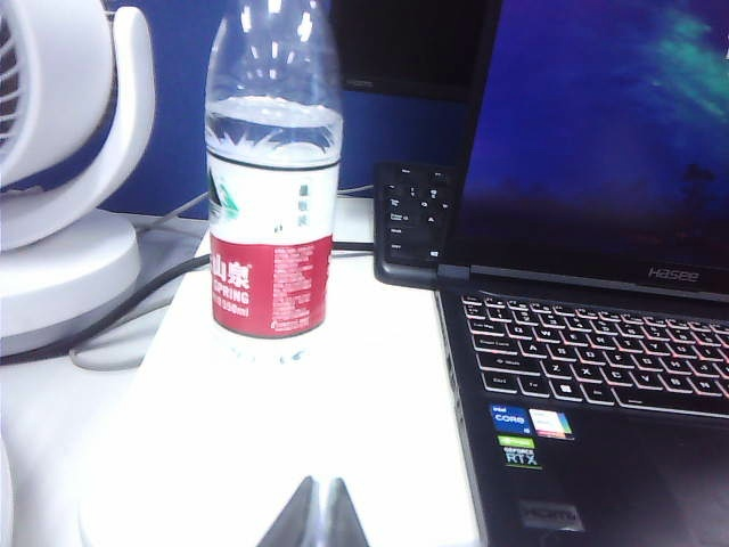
The approach depth from the fingertips to the white fan located at x=70, y=255 is about 285 millimeters.
The distance between the lens and the laptop is 401 millimeters.
In this image, the white fan located at x=70, y=255 sits on the gripper's left.
For the fingers to line up with the laptop, the hand should shift 169 millimeters right.
